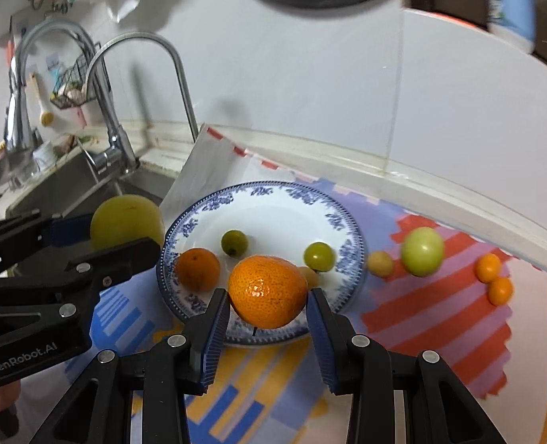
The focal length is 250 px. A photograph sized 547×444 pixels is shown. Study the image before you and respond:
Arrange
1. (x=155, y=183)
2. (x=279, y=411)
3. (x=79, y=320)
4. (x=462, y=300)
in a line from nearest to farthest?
(x=79, y=320) < (x=279, y=411) < (x=462, y=300) < (x=155, y=183)

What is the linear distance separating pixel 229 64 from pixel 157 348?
0.352m

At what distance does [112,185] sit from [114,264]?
45.3cm

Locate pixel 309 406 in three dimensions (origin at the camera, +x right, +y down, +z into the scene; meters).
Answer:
(0.028, 0.137, 0.144)

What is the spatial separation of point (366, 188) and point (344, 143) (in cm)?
6.4

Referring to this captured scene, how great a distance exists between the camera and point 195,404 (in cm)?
14.5

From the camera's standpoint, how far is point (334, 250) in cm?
24.4

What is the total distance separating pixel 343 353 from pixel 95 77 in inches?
21.38

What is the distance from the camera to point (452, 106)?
183 millimetres

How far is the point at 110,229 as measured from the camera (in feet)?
0.391

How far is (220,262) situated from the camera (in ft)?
0.815

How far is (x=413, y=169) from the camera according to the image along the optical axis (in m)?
0.257

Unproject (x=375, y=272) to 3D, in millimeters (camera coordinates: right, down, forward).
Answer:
(98, 47, 217)

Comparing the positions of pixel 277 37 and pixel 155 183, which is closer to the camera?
pixel 277 37

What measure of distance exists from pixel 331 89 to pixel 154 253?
25.4 cm

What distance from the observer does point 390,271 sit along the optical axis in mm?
212

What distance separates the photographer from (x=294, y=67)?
0.255 metres

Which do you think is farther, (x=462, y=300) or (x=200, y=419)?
(x=462, y=300)

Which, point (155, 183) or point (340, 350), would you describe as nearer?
point (340, 350)

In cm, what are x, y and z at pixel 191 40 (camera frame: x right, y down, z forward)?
(-12.6, -28.6, 29.0)

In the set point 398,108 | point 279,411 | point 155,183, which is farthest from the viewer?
point 155,183

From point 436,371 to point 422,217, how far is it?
253 millimetres

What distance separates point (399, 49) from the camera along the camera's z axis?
0.178 meters
